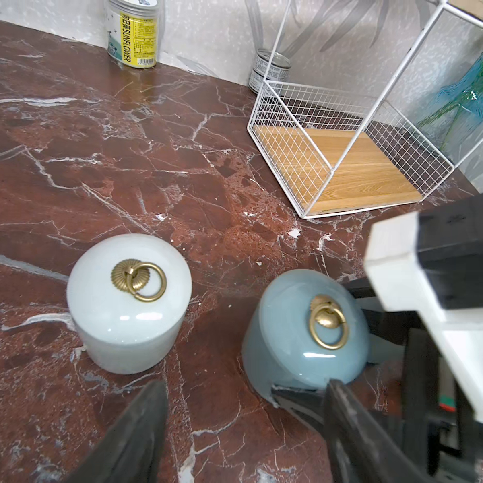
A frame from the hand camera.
Operator: For the next grasp on the off-white canister seen at [127, 320], shift left or shift right? Answer in a sentence.
Robot: Compared with the jaws, the off-white canister seen at [127, 320] is off to the left.
Operator: Measured only along the gripper's pointing direction, how far away from the fingertips is the blue-grey canister seen at [304, 346]? (Unit: cm) Answer in a sentence.
Robot: The forward offset of the blue-grey canister seen at [304, 346] from the gripper's fingertips along the gripper's pointing direction is 5.4 cm.
Operator: hand lined up w/ the blue-grey canister seen at [304, 346] to within 2.7 cm?
Robot: No
Operator: How far is it, along the gripper's heading, from the fingertips to the off-white canister seen at [127, 320]? (Unit: cm) Answer in a sentence.
Robot: The along-axis distance from the fingertips to the off-white canister seen at [127, 320] works out to 5.7 cm.
